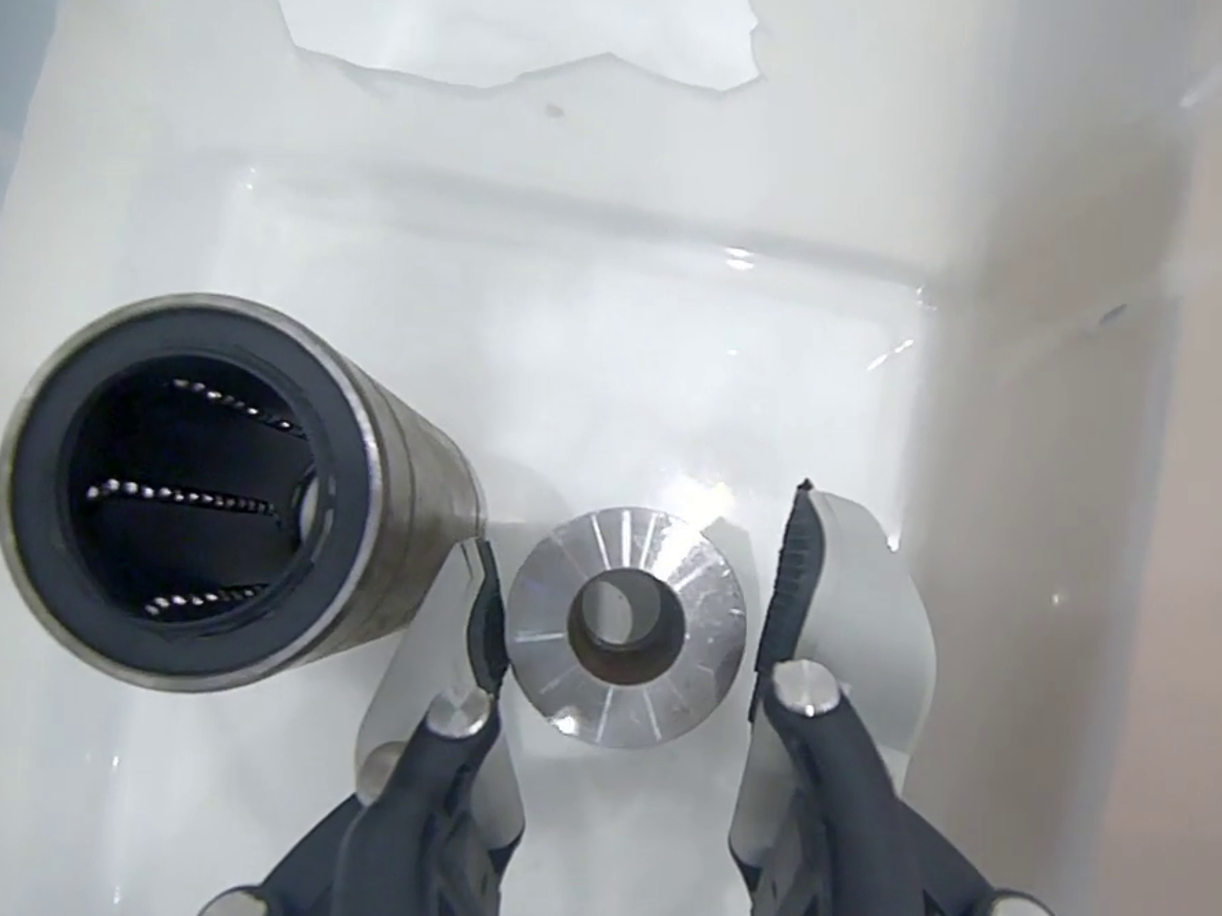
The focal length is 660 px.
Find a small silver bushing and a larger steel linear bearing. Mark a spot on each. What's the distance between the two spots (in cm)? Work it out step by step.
Small silver bushing: pixel (684, 617), depth ≈ 10.3 cm
Larger steel linear bearing: pixel (210, 508), depth ≈ 11.0 cm
Gap across the image ≈ 8.1 cm
Depth gap = 11.0 − 10.3 = 0.7 cm
Straight-line distance = √(gap across the image² + depth gap²) = √(8.1² + 0.7²) = 8.1 cm
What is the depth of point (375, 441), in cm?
8.3
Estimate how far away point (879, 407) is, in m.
0.16
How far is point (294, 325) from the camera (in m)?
0.09
